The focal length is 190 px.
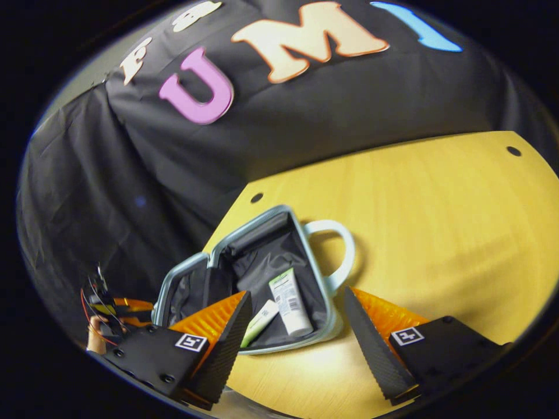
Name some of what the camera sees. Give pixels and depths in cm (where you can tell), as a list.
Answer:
- thin green tube (259,322): 26.0 cm
- light-blue suitcase (250,228): 43.1 cm
- yellow table (446,221): 22.4 cm
- white handle (340,250): 33.0 cm
- white tube (291,303)

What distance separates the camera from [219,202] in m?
0.92

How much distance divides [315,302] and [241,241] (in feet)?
0.82

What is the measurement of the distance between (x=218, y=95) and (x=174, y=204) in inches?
27.83

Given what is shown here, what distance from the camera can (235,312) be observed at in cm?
11.0

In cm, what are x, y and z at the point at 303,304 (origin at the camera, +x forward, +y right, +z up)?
(24.5, 3.3, -16.1)

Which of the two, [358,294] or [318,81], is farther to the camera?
[318,81]

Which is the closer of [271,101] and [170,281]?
[170,281]

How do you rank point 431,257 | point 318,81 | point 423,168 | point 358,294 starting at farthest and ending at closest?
point 318,81 → point 423,168 → point 431,257 → point 358,294

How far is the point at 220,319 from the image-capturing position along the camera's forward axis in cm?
9.9

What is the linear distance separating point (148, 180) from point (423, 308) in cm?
114.4

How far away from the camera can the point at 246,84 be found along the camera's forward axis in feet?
1.49

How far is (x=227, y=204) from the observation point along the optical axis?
92.9 cm

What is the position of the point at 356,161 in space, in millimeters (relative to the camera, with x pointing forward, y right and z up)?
(524, 232, 170)

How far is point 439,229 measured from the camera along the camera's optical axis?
224 mm

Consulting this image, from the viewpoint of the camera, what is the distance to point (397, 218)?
29.8 centimetres

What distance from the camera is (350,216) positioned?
1.225 ft

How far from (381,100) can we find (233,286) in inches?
26.27
